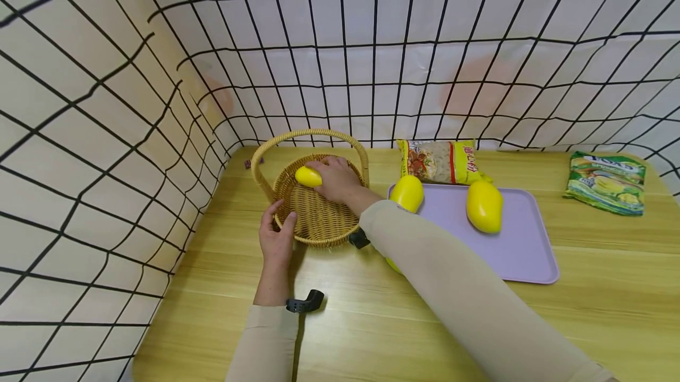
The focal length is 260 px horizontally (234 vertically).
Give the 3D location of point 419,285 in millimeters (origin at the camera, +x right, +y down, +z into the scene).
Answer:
(103, 125, 311)

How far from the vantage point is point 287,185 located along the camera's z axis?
598 mm

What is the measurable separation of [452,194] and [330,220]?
27.3cm

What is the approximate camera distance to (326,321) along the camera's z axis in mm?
458

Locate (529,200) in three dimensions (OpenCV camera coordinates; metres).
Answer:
(0.406, 0.018, 0.535)

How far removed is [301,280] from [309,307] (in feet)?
0.228

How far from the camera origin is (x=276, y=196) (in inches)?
21.67

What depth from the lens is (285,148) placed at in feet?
2.313

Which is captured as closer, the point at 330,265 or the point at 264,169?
the point at 330,265

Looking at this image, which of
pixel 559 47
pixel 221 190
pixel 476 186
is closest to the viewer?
pixel 559 47

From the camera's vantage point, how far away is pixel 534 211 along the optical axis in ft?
1.695

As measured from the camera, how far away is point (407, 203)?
526 mm

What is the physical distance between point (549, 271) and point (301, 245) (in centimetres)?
45.8

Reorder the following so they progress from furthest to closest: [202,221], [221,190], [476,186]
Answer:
[221,190] > [202,221] > [476,186]

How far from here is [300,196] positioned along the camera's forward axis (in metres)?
0.606

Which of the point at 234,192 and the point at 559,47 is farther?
the point at 234,192

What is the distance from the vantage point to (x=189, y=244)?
0.559 meters

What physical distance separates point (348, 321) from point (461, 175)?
401 millimetres

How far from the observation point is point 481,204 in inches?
19.84

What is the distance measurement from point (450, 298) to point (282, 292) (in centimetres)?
27.8

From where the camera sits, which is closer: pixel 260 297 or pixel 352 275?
pixel 260 297

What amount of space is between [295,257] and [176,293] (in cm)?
23.8

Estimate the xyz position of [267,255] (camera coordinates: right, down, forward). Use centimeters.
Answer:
(-12.0, 12.8, 46.2)
